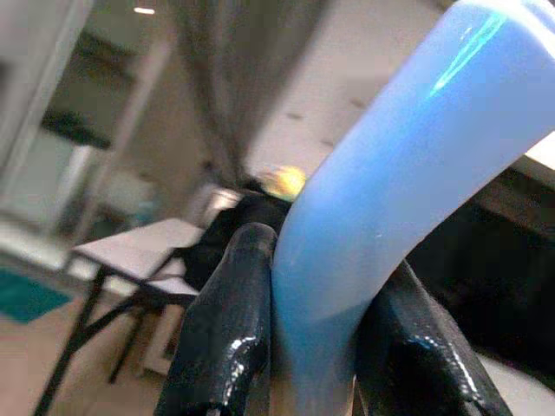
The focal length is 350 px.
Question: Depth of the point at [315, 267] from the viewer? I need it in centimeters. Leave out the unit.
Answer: 6.3

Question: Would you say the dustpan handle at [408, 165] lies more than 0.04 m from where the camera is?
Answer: Yep

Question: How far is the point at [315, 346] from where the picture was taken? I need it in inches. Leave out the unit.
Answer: 2.6

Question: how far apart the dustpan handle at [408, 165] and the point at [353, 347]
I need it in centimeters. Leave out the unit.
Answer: 3.8

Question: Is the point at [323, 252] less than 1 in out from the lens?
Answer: Nope

